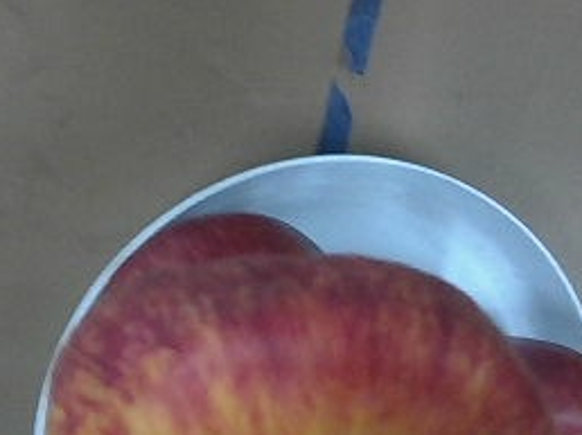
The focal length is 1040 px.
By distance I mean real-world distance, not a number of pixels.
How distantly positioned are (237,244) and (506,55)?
113 millimetres

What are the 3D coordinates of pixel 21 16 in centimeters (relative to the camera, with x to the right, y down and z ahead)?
(-7.9, -5.9, 29.8)

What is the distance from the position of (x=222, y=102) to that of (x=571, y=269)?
0.129 metres

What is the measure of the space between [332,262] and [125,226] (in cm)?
19.6

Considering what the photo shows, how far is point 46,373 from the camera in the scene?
315 millimetres

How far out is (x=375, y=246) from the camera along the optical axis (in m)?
0.326

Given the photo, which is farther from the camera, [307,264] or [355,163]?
[355,163]

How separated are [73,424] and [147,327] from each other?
0.014m

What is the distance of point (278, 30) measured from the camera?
315 mm

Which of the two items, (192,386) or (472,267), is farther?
(472,267)

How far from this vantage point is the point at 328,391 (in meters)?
0.111

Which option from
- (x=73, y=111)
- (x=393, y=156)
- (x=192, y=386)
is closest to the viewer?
(x=192, y=386)

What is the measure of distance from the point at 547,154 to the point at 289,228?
0.300ft

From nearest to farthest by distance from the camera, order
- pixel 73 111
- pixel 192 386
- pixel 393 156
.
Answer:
pixel 192 386
pixel 73 111
pixel 393 156

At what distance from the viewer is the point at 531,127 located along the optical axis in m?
0.338

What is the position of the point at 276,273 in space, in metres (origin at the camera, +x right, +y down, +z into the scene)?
(-0.002, 0.006, 0.121)

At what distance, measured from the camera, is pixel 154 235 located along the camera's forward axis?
29.3 cm

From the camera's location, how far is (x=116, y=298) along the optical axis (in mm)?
123

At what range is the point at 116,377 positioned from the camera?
115 millimetres

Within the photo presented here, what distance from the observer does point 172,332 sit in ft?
0.375

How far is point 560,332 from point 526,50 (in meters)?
0.091

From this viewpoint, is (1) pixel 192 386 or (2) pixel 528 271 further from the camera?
(2) pixel 528 271

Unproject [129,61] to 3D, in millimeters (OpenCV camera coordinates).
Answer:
(-48, -46, 306)
